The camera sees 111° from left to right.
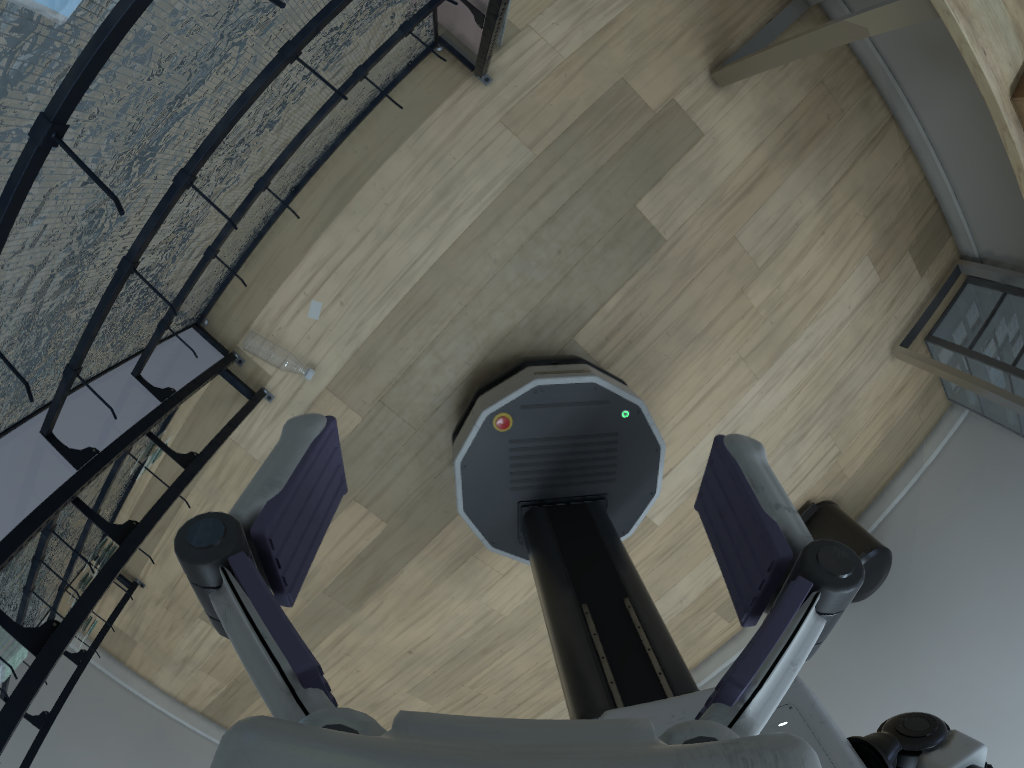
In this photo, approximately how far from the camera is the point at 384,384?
1.449 m

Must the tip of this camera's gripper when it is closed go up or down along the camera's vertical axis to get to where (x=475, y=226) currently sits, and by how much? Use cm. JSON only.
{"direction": "up", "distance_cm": 43.6}

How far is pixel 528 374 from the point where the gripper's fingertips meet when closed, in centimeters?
114.4

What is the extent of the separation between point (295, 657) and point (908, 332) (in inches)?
85.51

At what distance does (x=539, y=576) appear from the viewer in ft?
3.559

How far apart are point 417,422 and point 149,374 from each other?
85.8 cm

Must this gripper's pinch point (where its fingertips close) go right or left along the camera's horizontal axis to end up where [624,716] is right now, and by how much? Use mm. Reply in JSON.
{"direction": "right", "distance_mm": 124}

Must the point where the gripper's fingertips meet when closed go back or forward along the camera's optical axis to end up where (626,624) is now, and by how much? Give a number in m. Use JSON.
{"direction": "forward", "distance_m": 0.762}

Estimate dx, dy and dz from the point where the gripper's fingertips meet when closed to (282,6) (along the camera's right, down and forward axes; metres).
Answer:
(-0.158, -0.275, 0.133)

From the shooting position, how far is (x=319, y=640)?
172.0 cm

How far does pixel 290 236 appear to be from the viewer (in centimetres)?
128.8

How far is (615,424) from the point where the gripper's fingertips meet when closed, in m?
1.186

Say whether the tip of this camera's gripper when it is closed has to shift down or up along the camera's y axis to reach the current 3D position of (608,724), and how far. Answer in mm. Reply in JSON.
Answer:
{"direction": "down", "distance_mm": 20}

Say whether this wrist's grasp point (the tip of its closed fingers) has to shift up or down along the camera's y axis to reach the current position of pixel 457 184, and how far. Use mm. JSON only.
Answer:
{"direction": "up", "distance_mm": 541}

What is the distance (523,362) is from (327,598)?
1.090 meters

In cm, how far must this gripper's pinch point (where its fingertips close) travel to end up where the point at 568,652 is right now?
85.1

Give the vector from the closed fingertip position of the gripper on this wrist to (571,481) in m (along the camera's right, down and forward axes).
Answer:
(0.149, 0.229, 1.191)

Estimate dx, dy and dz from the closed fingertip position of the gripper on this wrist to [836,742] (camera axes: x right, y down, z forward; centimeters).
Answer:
(36.0, 38.0, 27.9)

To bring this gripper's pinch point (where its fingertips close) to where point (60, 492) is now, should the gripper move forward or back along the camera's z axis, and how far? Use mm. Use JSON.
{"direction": "forward", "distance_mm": 451}

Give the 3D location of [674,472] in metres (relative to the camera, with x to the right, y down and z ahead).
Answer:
(0.533, 0.291, 1.658)
